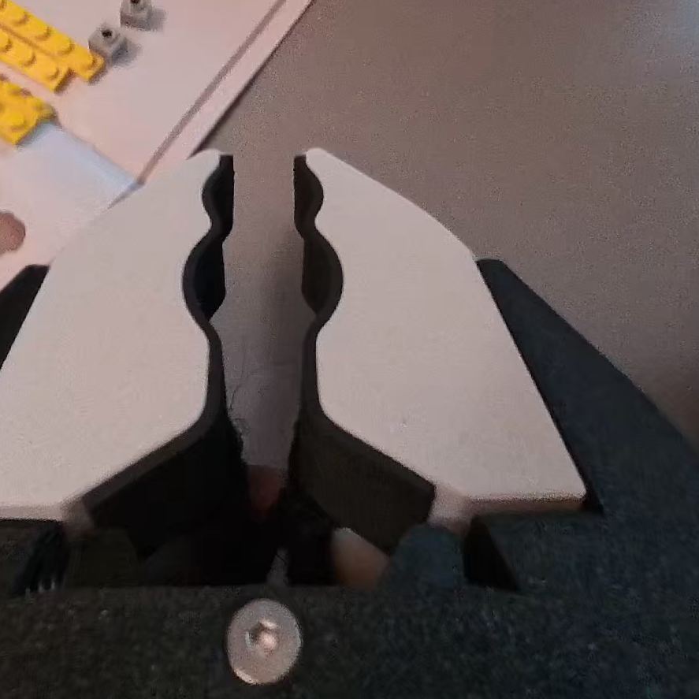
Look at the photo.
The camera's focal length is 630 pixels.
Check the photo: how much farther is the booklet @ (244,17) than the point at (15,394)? 105 mm
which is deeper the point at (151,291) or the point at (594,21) the point at (594,21)
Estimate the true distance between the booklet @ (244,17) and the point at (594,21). 123 mm
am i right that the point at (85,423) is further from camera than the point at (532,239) no
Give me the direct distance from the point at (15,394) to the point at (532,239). 159 mm
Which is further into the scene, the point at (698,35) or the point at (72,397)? the point at (698,35)
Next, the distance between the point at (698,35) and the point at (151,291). 229 mm
